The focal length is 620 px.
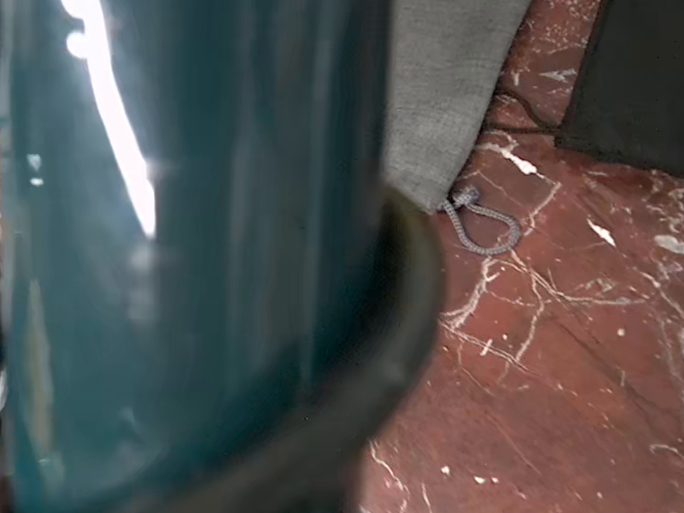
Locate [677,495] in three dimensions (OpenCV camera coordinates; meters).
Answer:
(0.132, 0.090, 0.321)

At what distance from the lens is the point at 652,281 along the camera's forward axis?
0.349 meters

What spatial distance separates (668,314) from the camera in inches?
13.51

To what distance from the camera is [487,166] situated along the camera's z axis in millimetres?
391

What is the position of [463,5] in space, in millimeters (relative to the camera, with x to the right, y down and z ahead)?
(75, -154, 422)

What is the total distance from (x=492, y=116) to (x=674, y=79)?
0.087 m

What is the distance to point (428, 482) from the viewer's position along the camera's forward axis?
34.5 cm

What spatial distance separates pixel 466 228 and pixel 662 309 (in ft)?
0.305

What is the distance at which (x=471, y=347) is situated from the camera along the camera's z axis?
361 millimetres

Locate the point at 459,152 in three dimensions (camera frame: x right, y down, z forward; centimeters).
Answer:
(6.3, -5.8, 38.5)

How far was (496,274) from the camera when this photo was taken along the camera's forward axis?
370 mm

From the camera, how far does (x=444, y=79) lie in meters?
0.405

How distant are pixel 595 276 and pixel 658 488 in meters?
0.089

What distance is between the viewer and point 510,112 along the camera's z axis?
39.9cm

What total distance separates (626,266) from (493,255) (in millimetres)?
59

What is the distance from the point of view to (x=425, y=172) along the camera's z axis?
0.386 metres

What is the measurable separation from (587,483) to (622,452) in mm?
20
